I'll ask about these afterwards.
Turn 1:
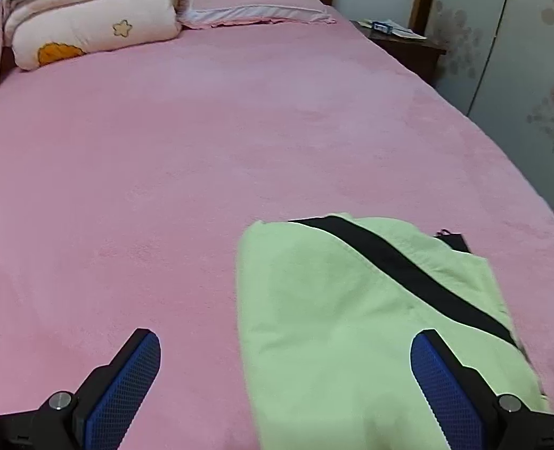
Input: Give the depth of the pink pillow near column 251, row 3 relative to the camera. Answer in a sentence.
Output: The distance from the camera to the pink pillow near column 251, row 3 is 43.0 in.
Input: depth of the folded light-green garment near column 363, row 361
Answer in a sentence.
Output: The depth of the folded light-green garment near column 363, row 361 is 9.0 in.
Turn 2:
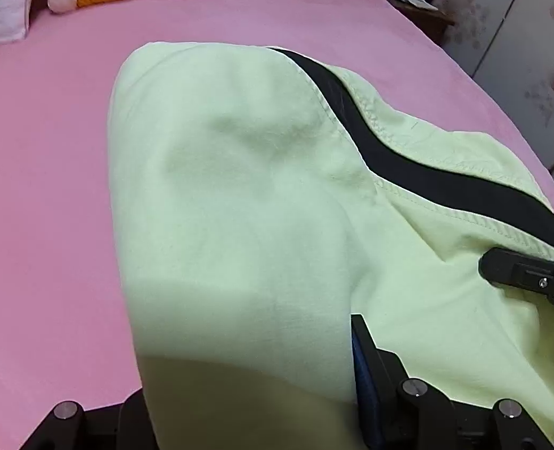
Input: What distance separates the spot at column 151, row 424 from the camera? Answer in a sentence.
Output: The distance from the camera to the spot at column 151, row 424 is 2.6 in.
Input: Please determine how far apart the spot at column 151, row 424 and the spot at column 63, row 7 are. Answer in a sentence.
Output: Measured in 3D, the distance from the spot at column 151, row 424 to the spot at column 63, row 7 is 48.0 in.
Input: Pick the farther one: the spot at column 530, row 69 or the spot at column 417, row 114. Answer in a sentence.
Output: Between the spot at column 530, row 69 and the spot at column 417, row 114, the object deeper in the scene is the spot at column 530, row 69.
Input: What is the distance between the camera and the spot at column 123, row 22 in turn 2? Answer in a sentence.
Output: The camera sees the spot at column 123, row 22 in turn 2 at a depth of 28.2 in.
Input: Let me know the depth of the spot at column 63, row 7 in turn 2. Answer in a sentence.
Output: The camera sees the spot at column 63, row 7 in turn 2 at a depth of 28.6 in.
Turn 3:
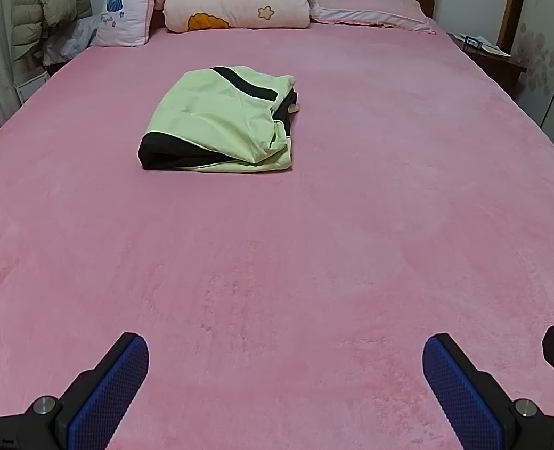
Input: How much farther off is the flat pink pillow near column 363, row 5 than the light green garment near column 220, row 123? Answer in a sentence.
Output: Along the viewing axis, the flat pink pillow near column 363, row 5 lies beyond the light green garment near column 220, row 123 by 28.9 in.
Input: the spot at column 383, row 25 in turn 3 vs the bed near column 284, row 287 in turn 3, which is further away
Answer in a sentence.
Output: As for the spot at column 383, row 25 in turn 3 and the bed near column 284, row 287 in turn 3, the farther away is the spot at column 383, row 25 in turn 3.
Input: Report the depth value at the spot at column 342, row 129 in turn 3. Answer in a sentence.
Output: The spot at column 342, row 129 in turn 3 is at a depth of 24.6 in.
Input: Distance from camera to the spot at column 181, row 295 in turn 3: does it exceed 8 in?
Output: yes
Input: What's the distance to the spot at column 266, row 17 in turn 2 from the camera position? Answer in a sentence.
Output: Looking through the camera, the spot at column 266, row 17 in turn 2 is about 32.6 in away.
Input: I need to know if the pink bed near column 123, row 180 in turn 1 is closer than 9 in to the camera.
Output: no
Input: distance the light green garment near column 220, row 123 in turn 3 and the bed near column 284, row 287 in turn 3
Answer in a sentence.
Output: The distance separating the light green garment near column 220, row 123 in turn 3 and the bed near column 284, row 287 in turn 3 is roughly 13.0 in.
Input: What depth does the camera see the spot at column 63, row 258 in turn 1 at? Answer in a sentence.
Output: The camera sees the spot at column 63, row 258 in turn 1 at a depth of 13.2 in.
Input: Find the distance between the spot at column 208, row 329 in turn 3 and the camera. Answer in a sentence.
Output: The depth of the spot at column 208, row 329 in turn 3 is 13.1 in.
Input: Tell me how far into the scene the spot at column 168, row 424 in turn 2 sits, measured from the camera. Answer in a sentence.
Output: The depth of the spot at column 168, row 424 in turn 2 is 2.6 in.
